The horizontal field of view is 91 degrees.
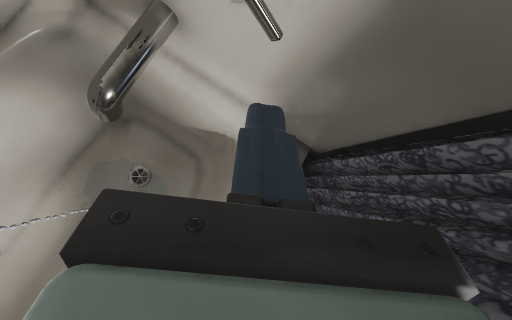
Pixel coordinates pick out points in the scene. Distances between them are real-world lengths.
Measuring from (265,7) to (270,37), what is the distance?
1.00 inches

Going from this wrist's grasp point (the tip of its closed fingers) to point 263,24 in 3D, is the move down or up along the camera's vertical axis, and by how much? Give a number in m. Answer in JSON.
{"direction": "up", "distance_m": 0.093}

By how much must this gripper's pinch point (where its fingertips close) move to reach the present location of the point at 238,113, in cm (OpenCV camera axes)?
(-4.0, -7.5, 36.7)

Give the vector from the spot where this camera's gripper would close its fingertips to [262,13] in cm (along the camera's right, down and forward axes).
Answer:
(0.1, -9.7, 5.0)

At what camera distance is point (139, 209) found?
2.44 inches

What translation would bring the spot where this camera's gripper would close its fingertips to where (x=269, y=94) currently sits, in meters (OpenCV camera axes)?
(0.019, -0.089, 0.271)

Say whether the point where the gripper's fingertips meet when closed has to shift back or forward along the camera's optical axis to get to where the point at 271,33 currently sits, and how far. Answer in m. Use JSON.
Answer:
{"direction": "forward", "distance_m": 0.064}

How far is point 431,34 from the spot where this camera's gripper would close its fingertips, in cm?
15.5

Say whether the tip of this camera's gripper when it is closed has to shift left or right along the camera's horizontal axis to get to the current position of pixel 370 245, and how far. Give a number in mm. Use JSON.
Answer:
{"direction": "right", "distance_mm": 25}

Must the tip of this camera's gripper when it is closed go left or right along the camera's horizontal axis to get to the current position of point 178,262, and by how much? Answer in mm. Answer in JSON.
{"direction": "left", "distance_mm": 20}

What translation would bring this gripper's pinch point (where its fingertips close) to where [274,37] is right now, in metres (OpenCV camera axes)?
(0.012, -0.086, 0.067)

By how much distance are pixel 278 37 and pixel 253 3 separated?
0.114 feet

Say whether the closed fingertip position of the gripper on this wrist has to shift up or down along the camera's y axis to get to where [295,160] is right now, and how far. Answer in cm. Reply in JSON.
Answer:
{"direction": "down", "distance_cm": 2.1}

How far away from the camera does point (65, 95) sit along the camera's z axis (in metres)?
0.610

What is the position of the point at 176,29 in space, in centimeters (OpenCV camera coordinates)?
(-12.4, -20.3, 39.0)

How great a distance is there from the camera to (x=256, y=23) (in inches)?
11.13

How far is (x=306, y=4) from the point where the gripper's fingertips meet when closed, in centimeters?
14.6

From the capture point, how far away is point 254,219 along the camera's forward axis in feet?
0.214

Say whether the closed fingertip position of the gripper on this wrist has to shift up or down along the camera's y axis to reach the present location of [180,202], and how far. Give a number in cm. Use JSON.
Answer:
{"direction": "down", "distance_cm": 3.2}
